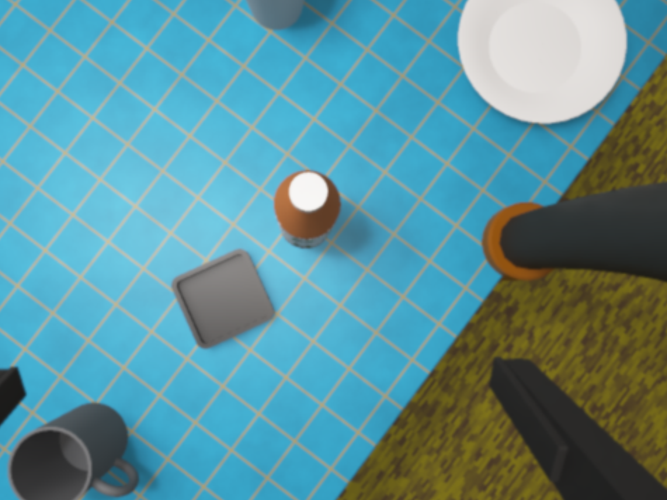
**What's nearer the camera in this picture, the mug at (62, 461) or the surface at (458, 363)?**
the mug at (62, 461)

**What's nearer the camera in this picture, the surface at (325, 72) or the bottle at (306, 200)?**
the bottle at (306, 200)

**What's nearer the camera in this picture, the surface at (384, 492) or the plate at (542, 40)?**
the plate at (542, 40)

